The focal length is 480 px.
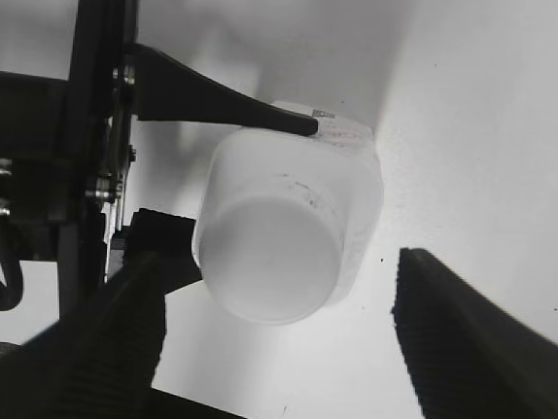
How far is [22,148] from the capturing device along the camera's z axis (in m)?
0.141

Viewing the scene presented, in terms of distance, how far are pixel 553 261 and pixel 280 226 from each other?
18.9cm

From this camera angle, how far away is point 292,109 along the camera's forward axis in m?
0.220

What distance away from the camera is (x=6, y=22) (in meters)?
0.234

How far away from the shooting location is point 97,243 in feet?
0.570

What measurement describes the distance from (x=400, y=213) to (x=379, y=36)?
88mm

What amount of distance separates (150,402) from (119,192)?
20.4 centimetres

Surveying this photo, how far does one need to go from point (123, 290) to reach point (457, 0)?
18.7 cm

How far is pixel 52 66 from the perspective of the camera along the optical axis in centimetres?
23.9

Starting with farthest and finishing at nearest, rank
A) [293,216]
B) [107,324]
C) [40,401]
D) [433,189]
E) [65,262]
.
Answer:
1. [433,189]
2. [65,262]
3. [293,216]
4. [107,324]
5. [40,401]

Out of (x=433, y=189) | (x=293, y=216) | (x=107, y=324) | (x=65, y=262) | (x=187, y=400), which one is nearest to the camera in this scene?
(x=107, y=324)

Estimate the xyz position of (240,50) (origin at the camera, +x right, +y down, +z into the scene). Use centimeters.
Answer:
(-1.8, -7.6, 22.4)

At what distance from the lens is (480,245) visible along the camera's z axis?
24.6cm

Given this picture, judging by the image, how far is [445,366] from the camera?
9.2 centimetres

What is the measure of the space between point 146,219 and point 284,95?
88mm

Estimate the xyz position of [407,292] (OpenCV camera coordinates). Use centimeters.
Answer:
(3.0, 1.9, 11.1)

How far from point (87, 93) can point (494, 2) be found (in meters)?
0.171

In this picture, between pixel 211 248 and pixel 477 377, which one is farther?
pixel 211 248

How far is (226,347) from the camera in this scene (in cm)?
29.0

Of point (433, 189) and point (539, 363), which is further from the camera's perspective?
point (433, 189)

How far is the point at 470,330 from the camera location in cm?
8.2

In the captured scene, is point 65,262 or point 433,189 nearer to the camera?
point 65,262

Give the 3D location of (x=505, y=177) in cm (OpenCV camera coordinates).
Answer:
(11.0, -1.6, 23.1)
